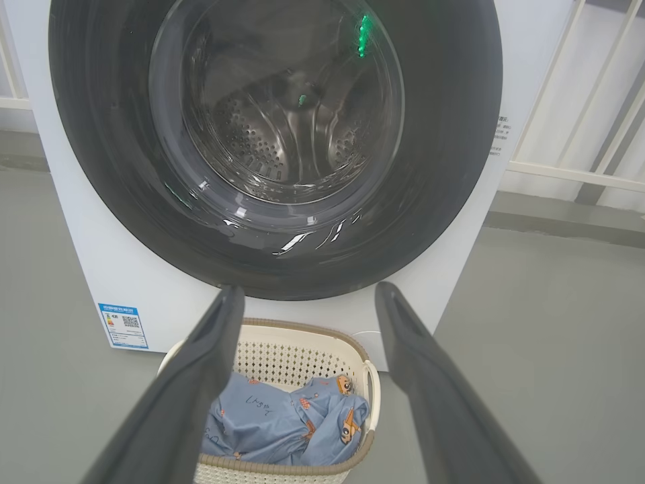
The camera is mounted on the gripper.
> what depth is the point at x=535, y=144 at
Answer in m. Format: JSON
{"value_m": 1.236}
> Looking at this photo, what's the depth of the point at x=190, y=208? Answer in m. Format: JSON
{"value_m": 0.420}
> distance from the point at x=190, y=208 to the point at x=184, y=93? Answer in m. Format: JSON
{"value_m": 0.138}
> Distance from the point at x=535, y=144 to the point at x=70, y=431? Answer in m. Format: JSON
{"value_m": 1.533}
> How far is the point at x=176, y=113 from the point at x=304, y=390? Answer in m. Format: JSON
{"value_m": 0.429}
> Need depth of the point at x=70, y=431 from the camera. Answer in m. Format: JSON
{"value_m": 0.478}
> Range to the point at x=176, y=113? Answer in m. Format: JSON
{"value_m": 0.394}
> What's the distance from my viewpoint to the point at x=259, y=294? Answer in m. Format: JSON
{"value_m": 0.465}
